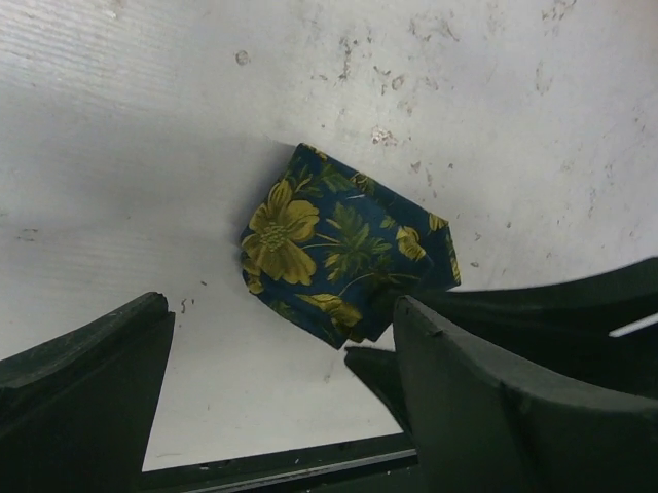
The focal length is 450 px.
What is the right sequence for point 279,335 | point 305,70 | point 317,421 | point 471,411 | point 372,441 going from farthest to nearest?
point 372,441 → point 317,421 → point 279,335 → point 305,70 → point 471,411

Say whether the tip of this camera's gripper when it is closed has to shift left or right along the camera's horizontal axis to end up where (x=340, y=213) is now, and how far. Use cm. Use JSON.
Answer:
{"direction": "right", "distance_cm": 2.2}

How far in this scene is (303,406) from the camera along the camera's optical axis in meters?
0.310

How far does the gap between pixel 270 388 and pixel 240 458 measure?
5.5 cm

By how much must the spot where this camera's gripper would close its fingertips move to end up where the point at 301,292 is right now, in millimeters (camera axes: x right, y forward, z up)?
(3, 70, -4)

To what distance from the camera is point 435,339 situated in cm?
10.4

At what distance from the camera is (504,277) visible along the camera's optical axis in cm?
39.7

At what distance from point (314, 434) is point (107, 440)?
0.827 feet

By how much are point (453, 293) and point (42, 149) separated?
0.191 m

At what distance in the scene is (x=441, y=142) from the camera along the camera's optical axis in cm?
30.5

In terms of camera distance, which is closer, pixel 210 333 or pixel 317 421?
pixel 210 333

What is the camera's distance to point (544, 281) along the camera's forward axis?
43.6cm

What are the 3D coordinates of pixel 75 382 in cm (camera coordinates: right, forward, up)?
(-4.9, 8.2, -2.6)

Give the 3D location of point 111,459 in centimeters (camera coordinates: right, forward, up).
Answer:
(-5.0, 9.8, -4.9)

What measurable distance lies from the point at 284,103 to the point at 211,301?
0.115m

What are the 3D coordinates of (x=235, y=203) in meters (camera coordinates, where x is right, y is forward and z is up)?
(-0.050, 0.234, 0.023)

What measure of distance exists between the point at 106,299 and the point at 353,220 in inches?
5.01

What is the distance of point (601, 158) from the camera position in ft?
1.389

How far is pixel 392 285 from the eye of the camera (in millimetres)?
219

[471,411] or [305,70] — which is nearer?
[471,411]

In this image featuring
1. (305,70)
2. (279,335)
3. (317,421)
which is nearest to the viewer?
(305,70)

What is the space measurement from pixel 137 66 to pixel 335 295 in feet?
0.451

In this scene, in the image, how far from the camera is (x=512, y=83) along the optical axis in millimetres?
325

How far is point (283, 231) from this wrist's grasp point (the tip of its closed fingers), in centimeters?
7.4

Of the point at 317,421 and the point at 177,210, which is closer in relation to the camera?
the point at 177,210

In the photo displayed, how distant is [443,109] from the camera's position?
0.296 metres

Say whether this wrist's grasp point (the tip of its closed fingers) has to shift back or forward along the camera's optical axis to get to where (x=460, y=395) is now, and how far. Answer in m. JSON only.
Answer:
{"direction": "back", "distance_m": 0.060}
